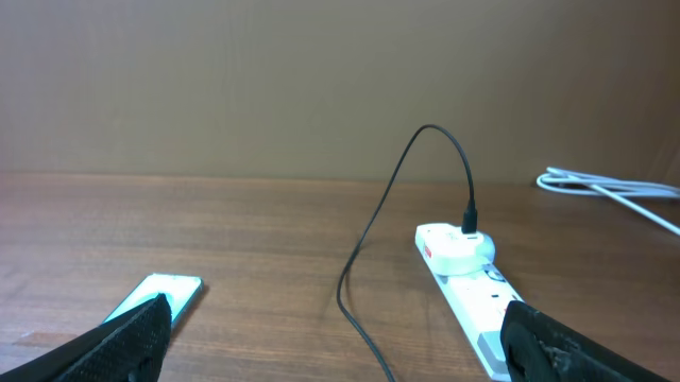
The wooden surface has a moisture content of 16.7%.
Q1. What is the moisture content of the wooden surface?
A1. The wooden surface has a moisture content of 16.7%.

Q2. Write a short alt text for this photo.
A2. A robot gripper's view of a wooden surface with a white power strip, a black cord, a coiled white cable and a small pale rectangular object.

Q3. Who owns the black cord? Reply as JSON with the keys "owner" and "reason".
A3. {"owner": null, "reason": "The photo can't show who owns the cord."}

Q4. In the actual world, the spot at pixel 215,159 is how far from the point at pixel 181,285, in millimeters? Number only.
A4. 340

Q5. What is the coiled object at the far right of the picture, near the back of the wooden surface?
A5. It is a white cable.

